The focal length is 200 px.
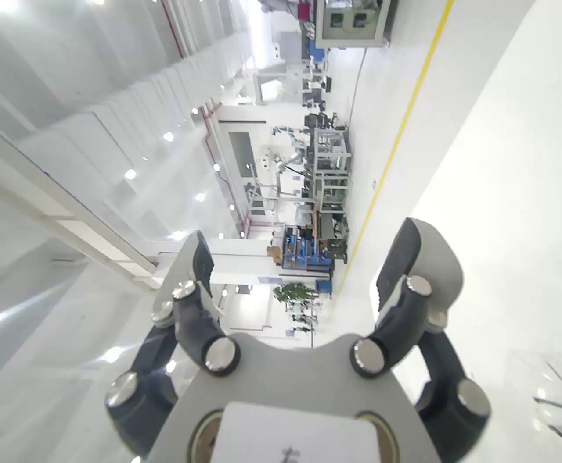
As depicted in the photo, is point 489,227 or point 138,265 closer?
point 489,227

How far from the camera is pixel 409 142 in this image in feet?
6.106

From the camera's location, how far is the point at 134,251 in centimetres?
314.9

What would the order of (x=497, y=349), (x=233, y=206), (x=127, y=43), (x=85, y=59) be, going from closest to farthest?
(x=497, y=349), (x=85, y=59), (x=127, y=43), (x=233, y=206)

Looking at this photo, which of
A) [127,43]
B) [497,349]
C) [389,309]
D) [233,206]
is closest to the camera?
[389,309]

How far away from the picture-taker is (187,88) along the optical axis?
12.360ft

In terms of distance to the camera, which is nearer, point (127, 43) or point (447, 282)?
point (447, 282)

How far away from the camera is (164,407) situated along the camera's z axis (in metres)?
0.062

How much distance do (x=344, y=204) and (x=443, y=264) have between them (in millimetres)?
4357

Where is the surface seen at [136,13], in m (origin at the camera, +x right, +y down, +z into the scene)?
(-2.538, -3.192, 3.057)

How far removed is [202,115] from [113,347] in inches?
195.74

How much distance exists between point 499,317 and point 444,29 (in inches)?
75.93

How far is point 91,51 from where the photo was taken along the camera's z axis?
2.595 meters

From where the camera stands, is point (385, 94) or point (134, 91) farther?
point (134, 91)

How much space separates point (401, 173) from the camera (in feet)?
6.621

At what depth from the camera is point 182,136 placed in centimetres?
415.8

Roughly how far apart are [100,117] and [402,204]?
3822 millimetres

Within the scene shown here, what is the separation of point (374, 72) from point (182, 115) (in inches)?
134.02

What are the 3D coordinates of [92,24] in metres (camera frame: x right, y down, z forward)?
(-2.720, -2.550, 2.555)

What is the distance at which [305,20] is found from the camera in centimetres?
246.1

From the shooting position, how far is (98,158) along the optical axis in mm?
2527

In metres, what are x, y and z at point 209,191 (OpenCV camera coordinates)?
(-2.369, -0.679, 5.244)

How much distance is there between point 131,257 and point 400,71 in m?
4.382
